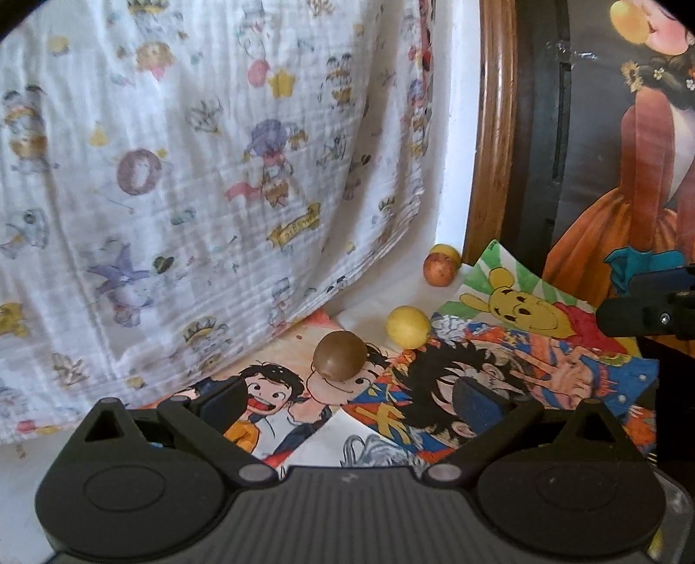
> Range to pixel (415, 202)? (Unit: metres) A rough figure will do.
Approx. 0.51 metres.
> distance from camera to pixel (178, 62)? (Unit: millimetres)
Approx. 167 millimetres.
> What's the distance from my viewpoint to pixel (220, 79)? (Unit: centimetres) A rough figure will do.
Approx. 20 centimetres.
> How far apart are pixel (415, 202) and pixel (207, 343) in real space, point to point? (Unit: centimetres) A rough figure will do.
Approx. 39 centimetres.
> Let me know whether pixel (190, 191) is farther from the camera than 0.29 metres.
No.
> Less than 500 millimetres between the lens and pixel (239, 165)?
Yes.
